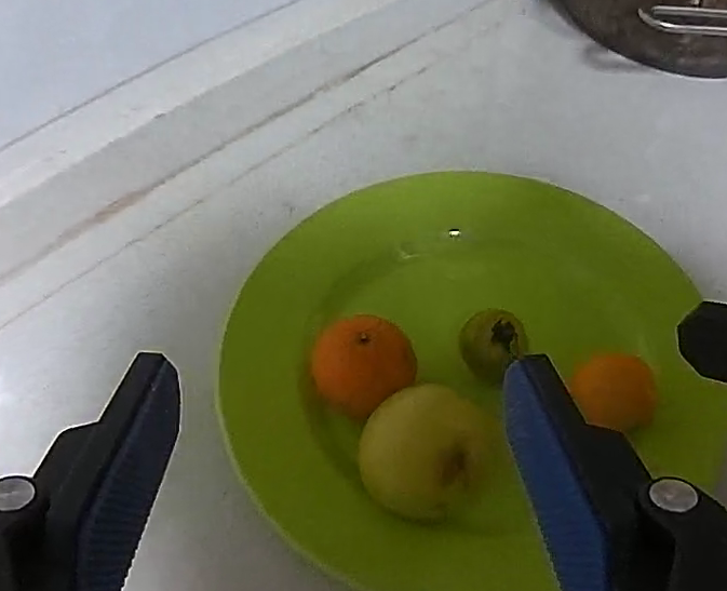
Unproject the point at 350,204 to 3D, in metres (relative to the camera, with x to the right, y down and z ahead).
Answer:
(-0.006, -0.045, 0.327)

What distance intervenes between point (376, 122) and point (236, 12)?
11.0 centimetres

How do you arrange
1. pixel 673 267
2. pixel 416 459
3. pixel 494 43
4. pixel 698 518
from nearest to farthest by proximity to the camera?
pixel 698 518, pixel 416 459, pixel 673 267, pixel 494 43

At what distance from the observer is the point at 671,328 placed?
28.3 cm

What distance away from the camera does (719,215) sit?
1.141 ft

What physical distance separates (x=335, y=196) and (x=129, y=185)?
0.116m

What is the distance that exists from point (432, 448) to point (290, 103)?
26.5cm

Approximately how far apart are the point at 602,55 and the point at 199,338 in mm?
356

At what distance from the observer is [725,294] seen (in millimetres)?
312

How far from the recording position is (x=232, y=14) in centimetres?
35.1

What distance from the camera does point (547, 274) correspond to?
31.7 cm

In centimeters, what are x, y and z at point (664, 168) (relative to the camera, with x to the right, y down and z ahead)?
(18.6, -7.3, 37.4)

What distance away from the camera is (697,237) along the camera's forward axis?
1.110ft

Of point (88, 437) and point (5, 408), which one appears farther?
point (5, 408)

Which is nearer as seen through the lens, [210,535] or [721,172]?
[210,535]

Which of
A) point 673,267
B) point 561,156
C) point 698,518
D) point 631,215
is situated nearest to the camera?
point 698,518

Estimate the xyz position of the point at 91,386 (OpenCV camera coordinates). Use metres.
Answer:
(-0.123, 0.044, 0.285)

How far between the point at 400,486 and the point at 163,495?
0.101m

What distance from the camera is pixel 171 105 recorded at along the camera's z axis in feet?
1.129

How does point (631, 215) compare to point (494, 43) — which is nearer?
point (631, 215)

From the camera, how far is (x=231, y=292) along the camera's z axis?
0.320m

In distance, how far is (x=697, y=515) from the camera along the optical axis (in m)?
0.076

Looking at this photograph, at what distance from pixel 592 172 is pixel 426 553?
0.246 m
